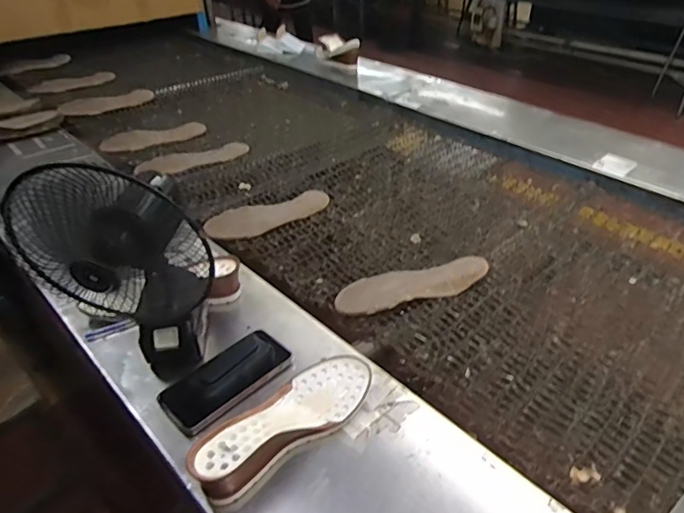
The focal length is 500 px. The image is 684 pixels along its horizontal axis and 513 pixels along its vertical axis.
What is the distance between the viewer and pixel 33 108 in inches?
57.80

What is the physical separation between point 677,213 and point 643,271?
0.251 meters

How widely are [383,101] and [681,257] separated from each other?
0.956 m

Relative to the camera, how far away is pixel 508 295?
817 millimetres

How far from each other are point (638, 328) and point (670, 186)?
478 millimetres

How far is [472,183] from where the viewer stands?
1.130 meters

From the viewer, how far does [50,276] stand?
595 mm

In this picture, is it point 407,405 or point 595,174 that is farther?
point 595,174

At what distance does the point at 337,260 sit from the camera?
3.060ft

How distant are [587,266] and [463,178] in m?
0.376

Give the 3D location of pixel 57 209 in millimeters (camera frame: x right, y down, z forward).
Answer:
(-261, -43, 483)

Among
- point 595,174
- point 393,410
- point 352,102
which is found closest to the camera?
point 393,410

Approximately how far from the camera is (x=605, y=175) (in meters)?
1.123

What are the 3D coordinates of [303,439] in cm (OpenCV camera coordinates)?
(-4.4, 20.9, 58.1)

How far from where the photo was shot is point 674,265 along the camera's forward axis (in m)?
0.861

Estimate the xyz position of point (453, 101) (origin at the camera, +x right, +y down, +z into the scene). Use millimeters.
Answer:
(343, -478, 1525)

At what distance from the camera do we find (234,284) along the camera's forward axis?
0.793 metres

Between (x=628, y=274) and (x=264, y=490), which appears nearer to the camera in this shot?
(x=264, y=490)

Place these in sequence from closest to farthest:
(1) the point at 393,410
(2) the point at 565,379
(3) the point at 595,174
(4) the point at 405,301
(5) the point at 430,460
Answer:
(5) the point at 430,460
(1) the point at 393,410
(2) the point at 565,379
(4) the point at 405,301
(3) the point at 595,174

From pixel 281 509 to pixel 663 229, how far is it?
0.875 metres

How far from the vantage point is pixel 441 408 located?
0.639m

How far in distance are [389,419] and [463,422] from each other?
9.8cm

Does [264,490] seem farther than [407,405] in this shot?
No
